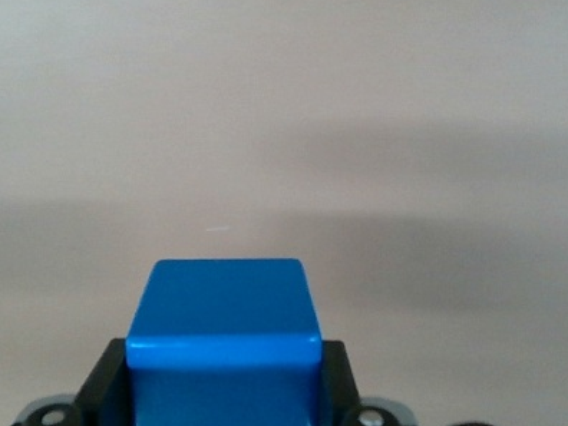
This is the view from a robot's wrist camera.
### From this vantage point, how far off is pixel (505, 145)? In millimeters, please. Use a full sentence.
From the viewpoint of this photo, pixel (505, 145) is 351 mm away.

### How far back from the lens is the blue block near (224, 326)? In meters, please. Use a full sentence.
The range from the camera to the blue block near (224, 326) is 0.149 m.

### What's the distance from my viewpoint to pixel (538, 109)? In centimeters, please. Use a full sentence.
Along the camera's viewing axis, pixel (538, 109) is 34.5 cm out.

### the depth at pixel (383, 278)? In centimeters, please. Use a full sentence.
The depth of pixel (383, 278) is 37.3 cm.

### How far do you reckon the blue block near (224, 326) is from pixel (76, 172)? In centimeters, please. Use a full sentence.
The actual distance between the blue block near (224, 326) and pixel (76, 172) is close to 23.5 cm.

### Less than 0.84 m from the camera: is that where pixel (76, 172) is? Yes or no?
yes

